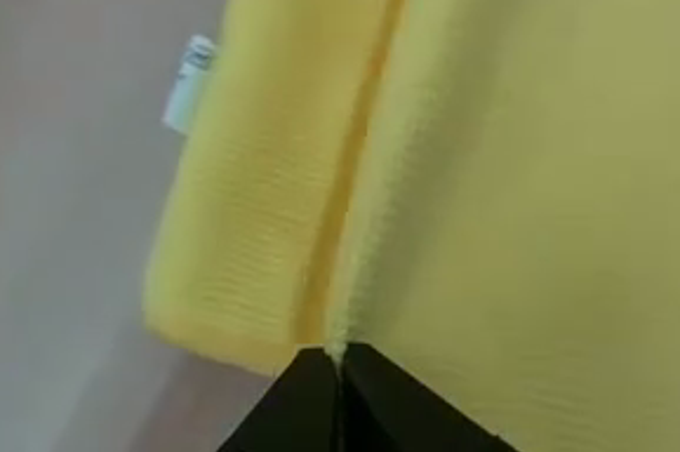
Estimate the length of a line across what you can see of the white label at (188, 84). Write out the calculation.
Physical size ≈ 2.2 cm
Opposite edges: (173, 128), (204, 39)
Size in pixels = √((204 - 173)² + (128 - 39)²) = 94 px
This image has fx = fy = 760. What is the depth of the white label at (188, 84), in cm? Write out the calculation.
Depth = focal length × physical size / size in pixels = 760 × 2.2 / 94 = 17.8 cm
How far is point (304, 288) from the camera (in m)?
0.15
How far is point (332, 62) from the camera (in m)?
0.15
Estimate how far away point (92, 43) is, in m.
0.18
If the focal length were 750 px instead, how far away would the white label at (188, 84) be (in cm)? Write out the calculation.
Depth = focal length × physical size / size in pixels = 750 × 2.2 / 94 = 17.6 cm
